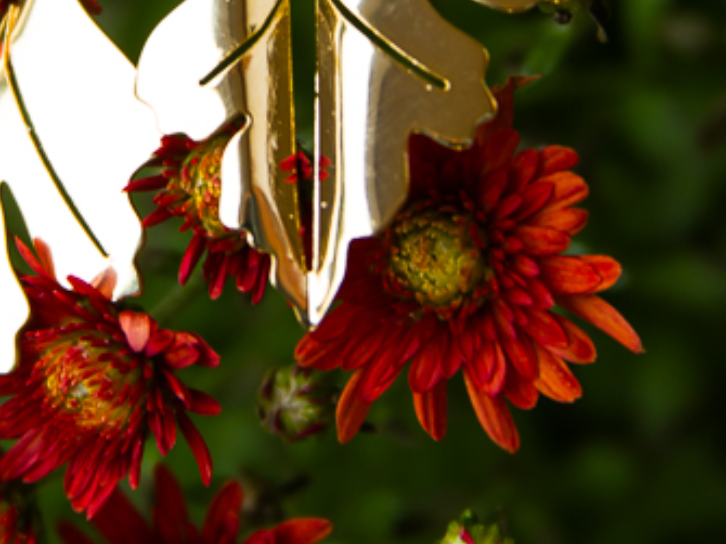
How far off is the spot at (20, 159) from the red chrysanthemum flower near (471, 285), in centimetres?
5 cm

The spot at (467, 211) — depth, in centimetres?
19 cm

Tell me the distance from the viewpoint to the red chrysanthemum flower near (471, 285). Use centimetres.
19 cm

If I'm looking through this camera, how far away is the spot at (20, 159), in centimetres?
19 cm

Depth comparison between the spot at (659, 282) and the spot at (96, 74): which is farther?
the spot at (659, 282)

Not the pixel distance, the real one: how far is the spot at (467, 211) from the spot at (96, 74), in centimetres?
4 cm

